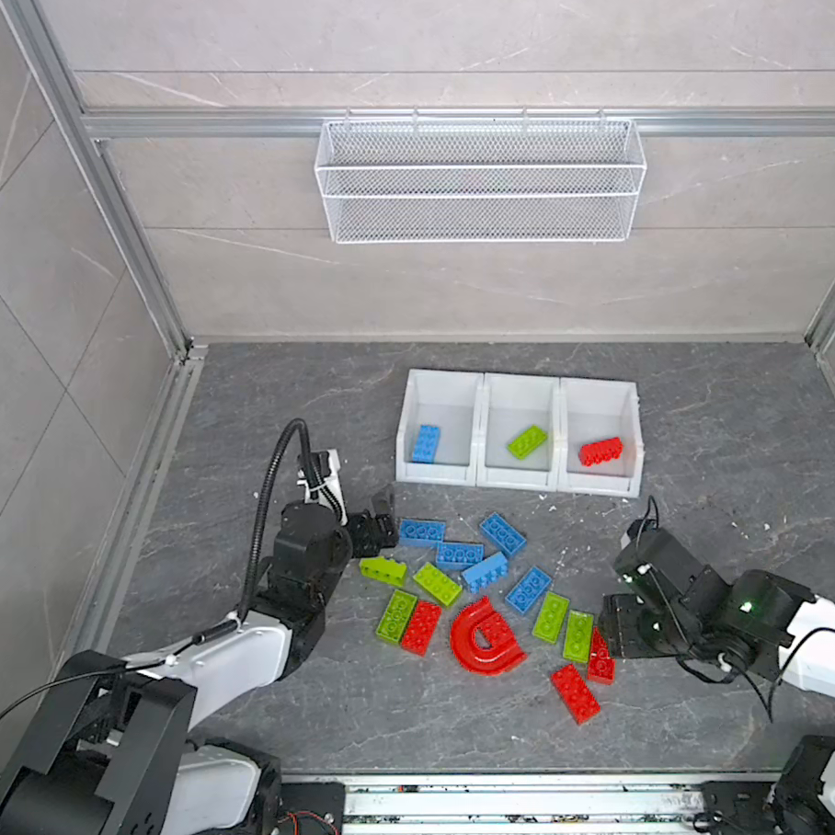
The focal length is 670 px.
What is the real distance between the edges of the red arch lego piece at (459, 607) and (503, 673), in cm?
9.9
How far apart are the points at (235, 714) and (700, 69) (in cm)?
102.0
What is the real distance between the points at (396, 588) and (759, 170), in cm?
81.3
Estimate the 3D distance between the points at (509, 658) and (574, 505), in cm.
25.4
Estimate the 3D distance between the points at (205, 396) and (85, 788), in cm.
80.3
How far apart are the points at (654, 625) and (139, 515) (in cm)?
77.4
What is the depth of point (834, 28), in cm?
85.9
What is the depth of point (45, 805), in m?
0.422
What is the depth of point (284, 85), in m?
0.908
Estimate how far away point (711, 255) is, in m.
1.130
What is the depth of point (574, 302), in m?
1.213
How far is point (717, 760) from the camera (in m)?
0.797
